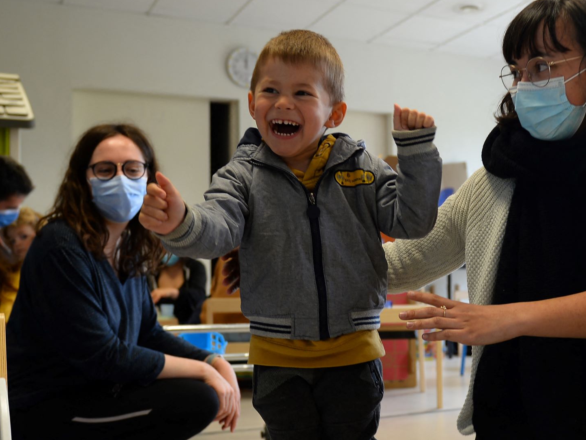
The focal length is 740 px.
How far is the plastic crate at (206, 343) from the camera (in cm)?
308.2
